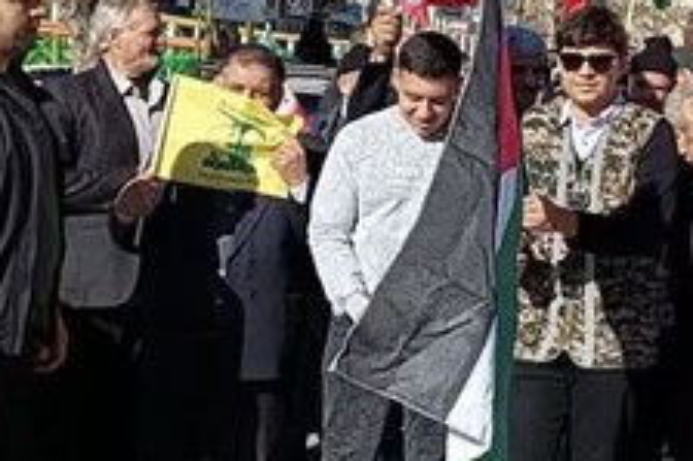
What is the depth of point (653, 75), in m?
7.29
